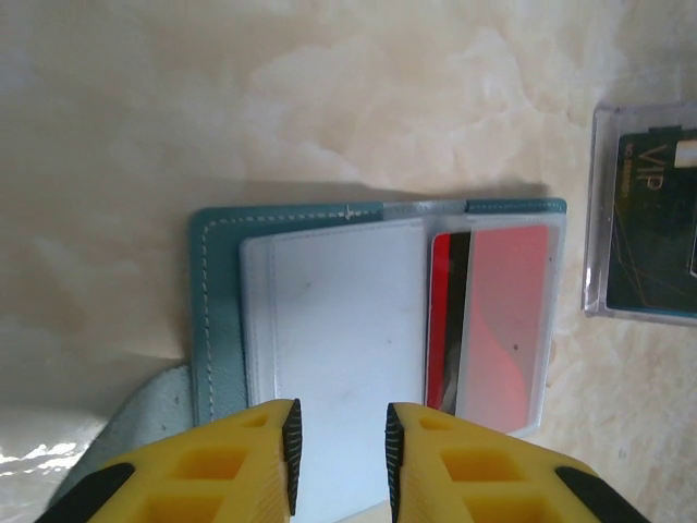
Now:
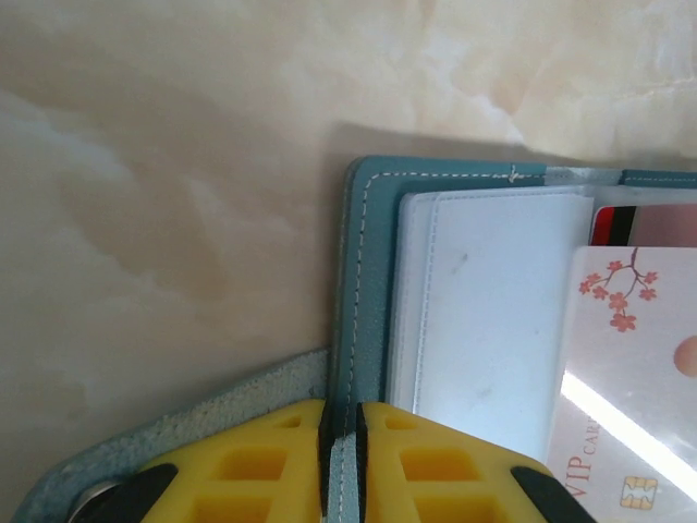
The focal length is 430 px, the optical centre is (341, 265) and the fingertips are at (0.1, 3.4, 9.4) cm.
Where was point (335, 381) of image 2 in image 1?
[196, 393]
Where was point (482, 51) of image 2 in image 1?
[303, 107]
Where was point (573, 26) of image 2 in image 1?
[392, 76]
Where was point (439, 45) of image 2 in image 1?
[259, 108]
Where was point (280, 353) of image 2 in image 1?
[142, 371]
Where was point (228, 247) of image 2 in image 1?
[82, 290]
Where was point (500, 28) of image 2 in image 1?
[318, 87]
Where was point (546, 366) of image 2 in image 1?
[404, 369]
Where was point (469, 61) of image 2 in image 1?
[291, 117]
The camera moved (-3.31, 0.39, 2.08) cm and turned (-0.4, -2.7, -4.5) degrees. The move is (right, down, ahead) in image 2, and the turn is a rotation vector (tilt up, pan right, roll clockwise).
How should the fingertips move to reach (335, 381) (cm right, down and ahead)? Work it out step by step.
Match in image 1: (196, 393)
Lens distortion: small
With the camera's turn undone = (196, 393) rotated by (0.4, 2.7, 4.5) degrees = (209, 377)
Parallax in x = 209 - 335 = -126 px
Pixels from centre = 209 - 341 = -132 px
Depth = (focal length * move right - pixels from centre * move ahead) / parallax = (430 * (-3.31) - (-132) * 2.08) / (-126) = (-1423.3 - (-274.56)) / (-126) = -1148.74 / (-126) = 9.1 cm
Right of the camera = (x - centre x) * depth / focal length = (335 - 341) * 9.1 / 430 = -0.1 cm
Down from the camera = (y - centre y) * depth / focal length = (381 - 265) * 9.1 / 430 = 2.5 cm
Offset = (right, down, depth) - fingertips = (-0.1, 2.5, 9.1) - (0.1, 3.4, 9.4) = (-0.2, -0.9, -0.3) cm
If I closed now, would that point be between the fingertips? maybe
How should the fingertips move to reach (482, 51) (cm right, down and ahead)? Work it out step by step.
Match in image 1: (303, 107)
Lens distortion: small
With the camera's turn undone = (303, 107) rotated by (0.4, 2.7, 4.5) degrees = (336, 102)
Parallax in x = 336 - 482 = -146 px
Pixels from centre = 336 - 341 = -5 px
Depth = (focal length * move right - pixels from centre * move ahead) / parallax = (430 * (-3.31) - (-5) * 2.08) / (-146) = (-1423.3 - (-10.4)) / (-146) = -1412.9 / (-146) = 9.7 cm
Right of the camera = (x - centre x) * depth / focal length = (482 - 341) * 9.7 / 430 = 3.2 cm
Down from the camera = (y - centre y) * depth / focal length = (51 - 265) * 9.7 / 430 = -4.8 cm
Offset = (right, down, depth) - fingertips = (3.2, -4.8, 9.7) - (0.1, 3.4, 9.4) = (3.1, -8.2, 0.3) cm
If I closed now, would that point be between the fingertips? no
